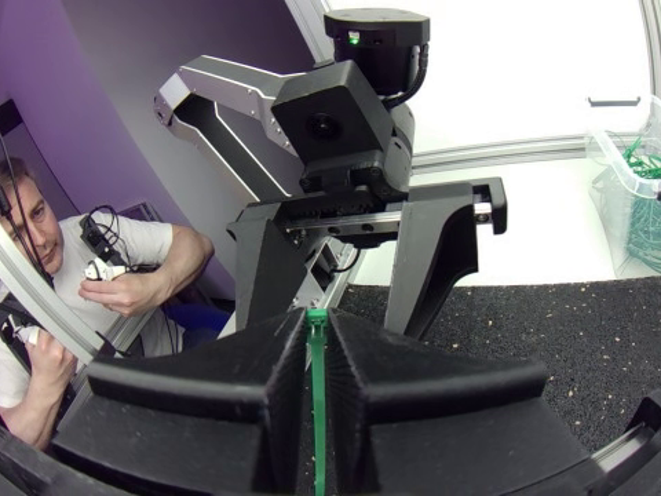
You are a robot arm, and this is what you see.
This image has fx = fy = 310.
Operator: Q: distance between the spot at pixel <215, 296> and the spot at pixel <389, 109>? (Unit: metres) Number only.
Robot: 1.730
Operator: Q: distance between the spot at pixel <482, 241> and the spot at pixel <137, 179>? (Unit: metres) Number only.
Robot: 1.441
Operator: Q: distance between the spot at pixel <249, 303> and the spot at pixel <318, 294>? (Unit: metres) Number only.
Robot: 0.330
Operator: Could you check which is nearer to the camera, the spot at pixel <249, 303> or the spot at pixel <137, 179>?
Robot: spot at pixel <249, 303>
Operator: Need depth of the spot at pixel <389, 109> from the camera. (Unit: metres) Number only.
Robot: 0.176
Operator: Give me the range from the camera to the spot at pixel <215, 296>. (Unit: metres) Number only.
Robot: 1.714
